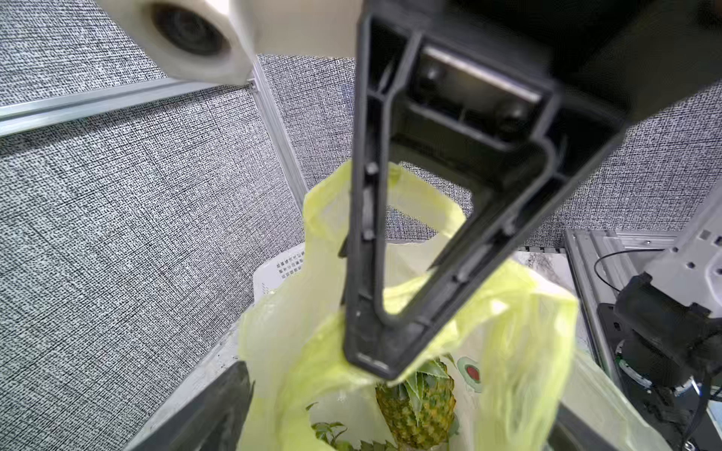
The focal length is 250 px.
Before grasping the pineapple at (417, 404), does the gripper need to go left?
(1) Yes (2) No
2
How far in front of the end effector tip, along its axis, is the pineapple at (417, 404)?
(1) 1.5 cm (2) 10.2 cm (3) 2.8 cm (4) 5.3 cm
2
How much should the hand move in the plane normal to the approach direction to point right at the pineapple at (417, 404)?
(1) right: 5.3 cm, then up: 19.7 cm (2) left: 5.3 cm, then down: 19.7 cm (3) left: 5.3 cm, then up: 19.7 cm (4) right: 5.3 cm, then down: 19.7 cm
4
